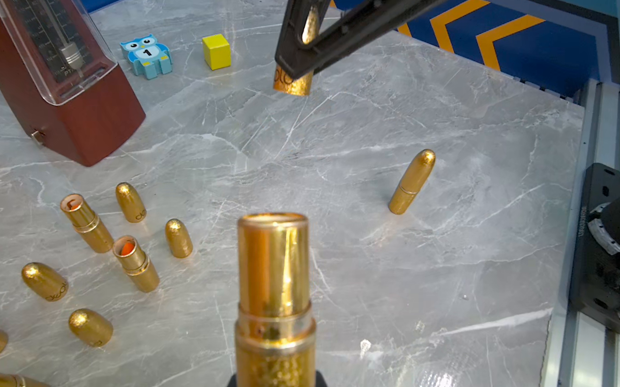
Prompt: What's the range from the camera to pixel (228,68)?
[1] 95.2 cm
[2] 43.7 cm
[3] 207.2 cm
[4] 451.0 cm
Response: 2

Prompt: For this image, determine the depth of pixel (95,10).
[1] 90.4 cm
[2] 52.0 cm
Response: 2

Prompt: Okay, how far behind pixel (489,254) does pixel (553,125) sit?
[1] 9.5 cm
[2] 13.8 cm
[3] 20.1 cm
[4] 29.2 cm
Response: 2

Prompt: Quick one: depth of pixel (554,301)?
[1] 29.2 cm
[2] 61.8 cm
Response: 1

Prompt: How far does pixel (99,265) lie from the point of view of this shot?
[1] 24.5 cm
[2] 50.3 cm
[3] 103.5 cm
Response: 1

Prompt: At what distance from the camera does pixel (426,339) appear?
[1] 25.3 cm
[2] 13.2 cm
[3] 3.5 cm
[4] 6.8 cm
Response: 1

